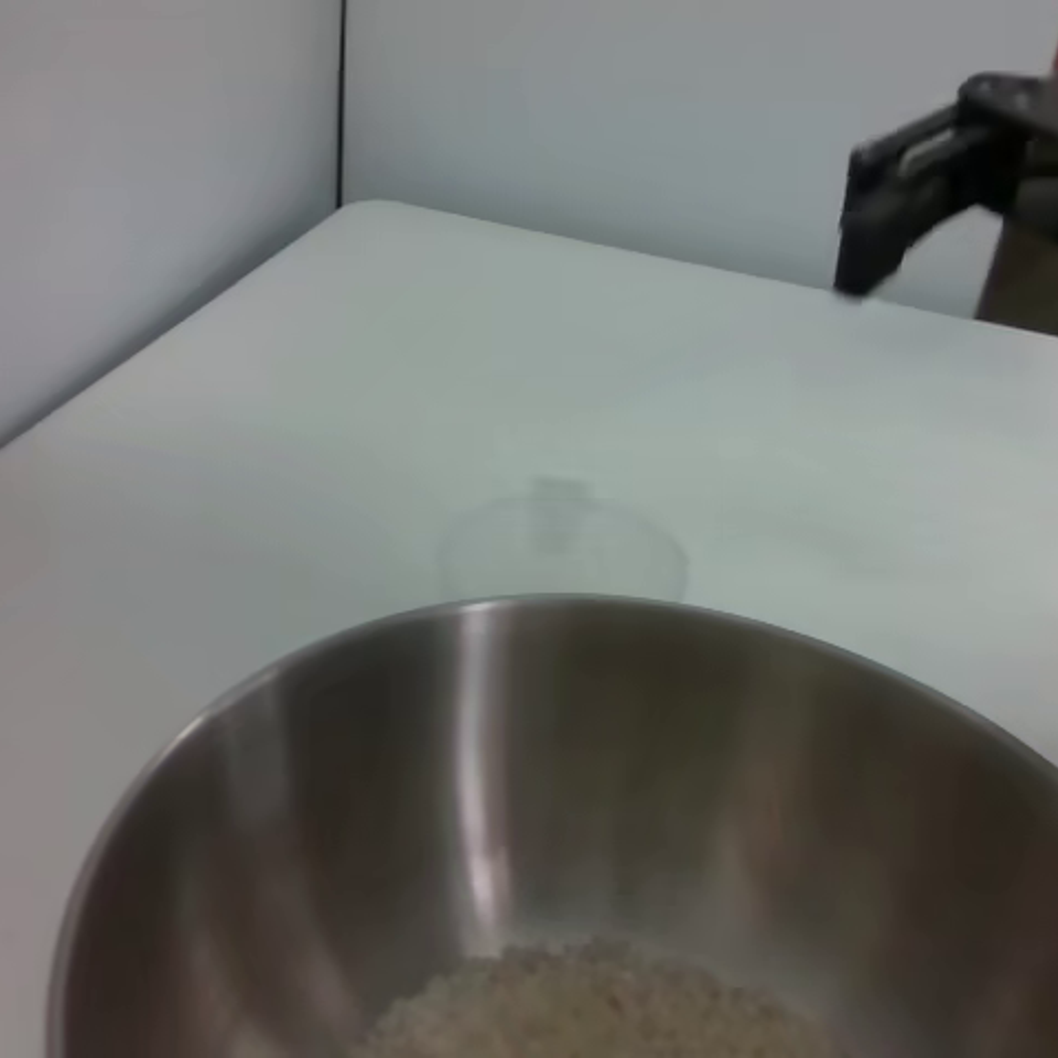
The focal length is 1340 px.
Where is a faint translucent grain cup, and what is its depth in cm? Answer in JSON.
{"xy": [563, 541], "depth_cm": 52.2}
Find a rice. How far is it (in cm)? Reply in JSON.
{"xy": [607, 1003], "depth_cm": 34.2}
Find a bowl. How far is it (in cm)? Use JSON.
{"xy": [497, 796], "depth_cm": 34.8}
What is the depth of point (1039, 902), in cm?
30.1
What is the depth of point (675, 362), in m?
0.658
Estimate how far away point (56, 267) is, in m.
0.565
